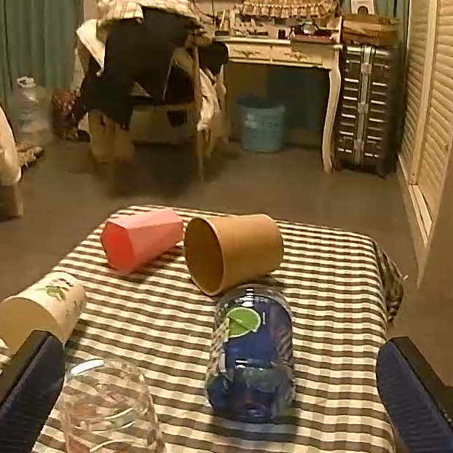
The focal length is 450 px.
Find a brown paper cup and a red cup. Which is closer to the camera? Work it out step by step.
Brown paper cup: at (228, 250), depth: about 46.0 cm
Red cup: at (131, 241), depth: about 50.7 cm
Compare the depths: 46.0 < 50.7
Closer: brown paper cup
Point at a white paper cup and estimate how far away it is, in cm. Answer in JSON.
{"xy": [49, 304], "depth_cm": 36.4}
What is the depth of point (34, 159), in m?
2.468
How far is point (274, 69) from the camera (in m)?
2.644
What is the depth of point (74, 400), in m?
0.228
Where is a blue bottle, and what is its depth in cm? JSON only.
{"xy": [252, 359], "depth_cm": 31.0}
